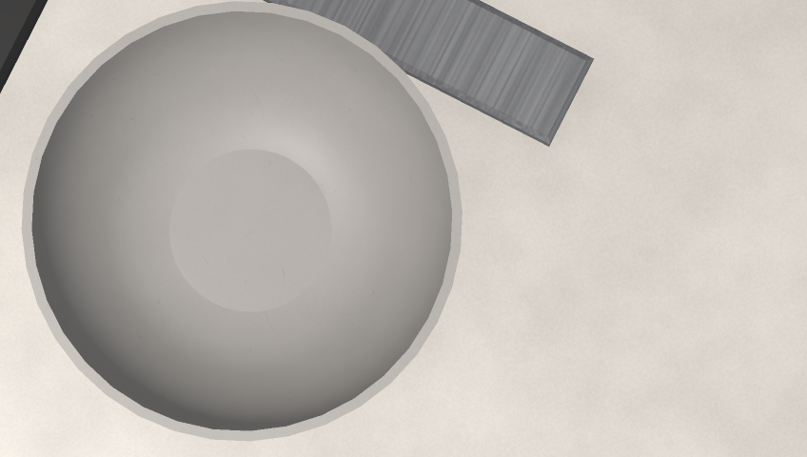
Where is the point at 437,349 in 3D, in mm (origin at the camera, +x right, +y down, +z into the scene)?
(11, 38, 959)

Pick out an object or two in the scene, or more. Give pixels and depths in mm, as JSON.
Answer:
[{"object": "bowl", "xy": [242, 221], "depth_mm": 957}]

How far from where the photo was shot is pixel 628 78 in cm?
96.4

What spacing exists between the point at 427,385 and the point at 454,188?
0.078 metres

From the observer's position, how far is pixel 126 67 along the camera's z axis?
36.44 inches

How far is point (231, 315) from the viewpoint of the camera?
3.133 ft

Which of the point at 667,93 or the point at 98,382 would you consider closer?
the point at 98,382

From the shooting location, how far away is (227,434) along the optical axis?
90.4 centimetres

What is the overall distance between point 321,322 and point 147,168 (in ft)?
0.236

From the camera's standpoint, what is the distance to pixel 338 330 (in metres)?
0.948

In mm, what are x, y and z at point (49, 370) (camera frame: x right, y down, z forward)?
(-110, 44, 959)

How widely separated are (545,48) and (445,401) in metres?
0.114

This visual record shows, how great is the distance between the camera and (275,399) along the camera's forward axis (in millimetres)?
932

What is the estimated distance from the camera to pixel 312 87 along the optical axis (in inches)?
37.26

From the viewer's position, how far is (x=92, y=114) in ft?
3.054

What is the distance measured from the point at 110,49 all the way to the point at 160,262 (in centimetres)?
7.8
